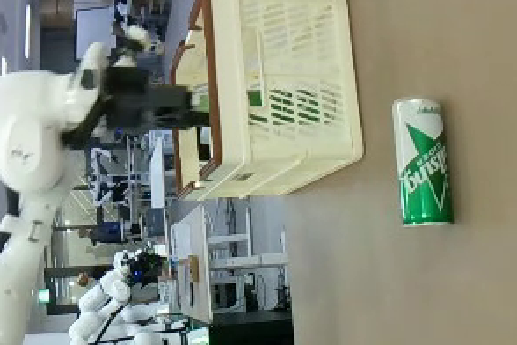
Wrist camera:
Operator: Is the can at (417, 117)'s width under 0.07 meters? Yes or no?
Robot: Yes.
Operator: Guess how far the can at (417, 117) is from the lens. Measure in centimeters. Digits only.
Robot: 62
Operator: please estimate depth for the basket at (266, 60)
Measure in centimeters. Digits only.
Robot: 79
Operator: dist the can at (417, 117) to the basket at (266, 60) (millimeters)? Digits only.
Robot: 261
